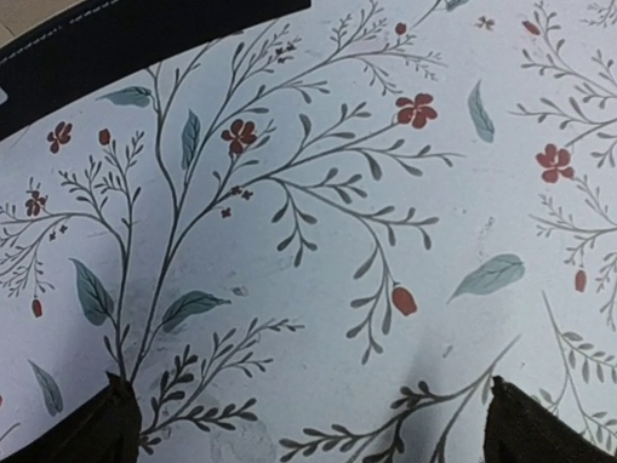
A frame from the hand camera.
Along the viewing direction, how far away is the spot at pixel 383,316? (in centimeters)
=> About 13.7cm.
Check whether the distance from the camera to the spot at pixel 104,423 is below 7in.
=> yep
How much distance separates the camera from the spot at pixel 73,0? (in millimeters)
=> It's about 183mm away.
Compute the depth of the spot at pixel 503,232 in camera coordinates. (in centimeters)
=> Maybe 14.1cm.
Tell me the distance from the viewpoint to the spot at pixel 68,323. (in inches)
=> Looks like 5.7in.
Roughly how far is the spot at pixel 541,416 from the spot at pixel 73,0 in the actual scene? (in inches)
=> Roughly 10.7in.
